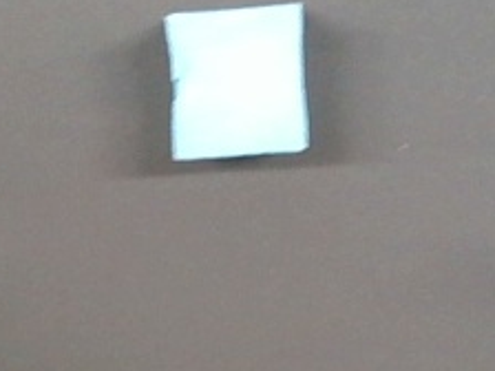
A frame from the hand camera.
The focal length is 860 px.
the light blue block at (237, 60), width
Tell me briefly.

Around 5.8 cm across.

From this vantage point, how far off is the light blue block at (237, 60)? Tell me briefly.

Depth: 37.8 cm.

